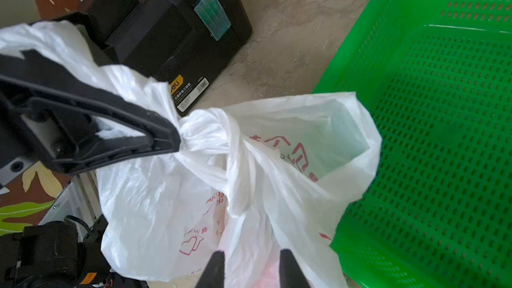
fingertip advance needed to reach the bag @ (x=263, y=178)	25 millimetres
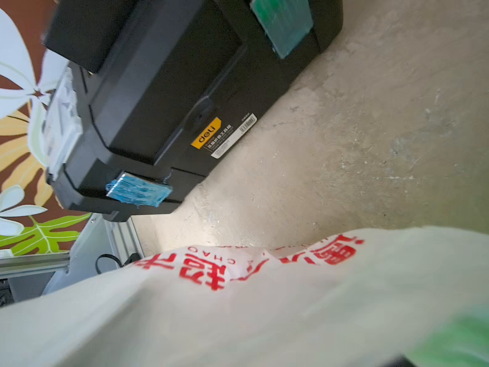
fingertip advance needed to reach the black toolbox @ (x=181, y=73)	158 millimetres
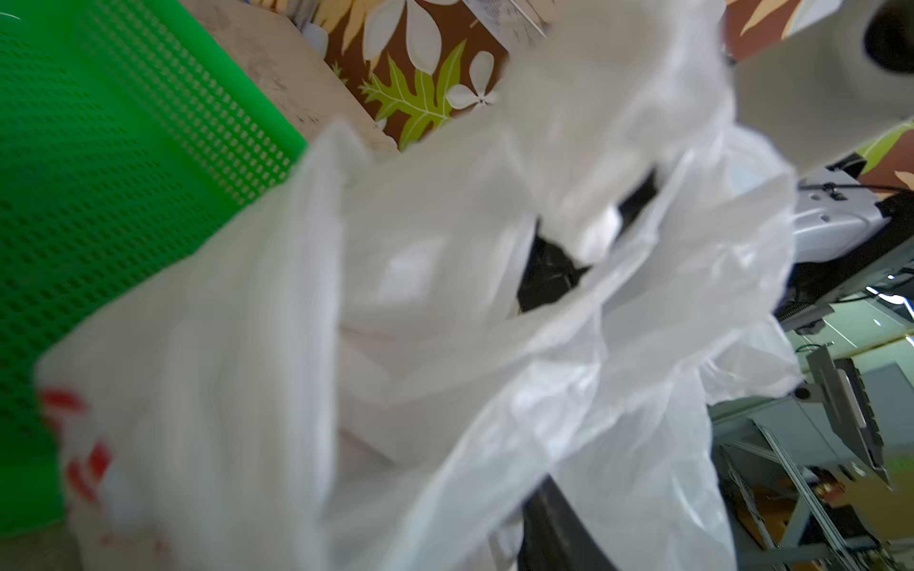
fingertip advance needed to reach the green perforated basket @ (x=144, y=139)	244 millimetres
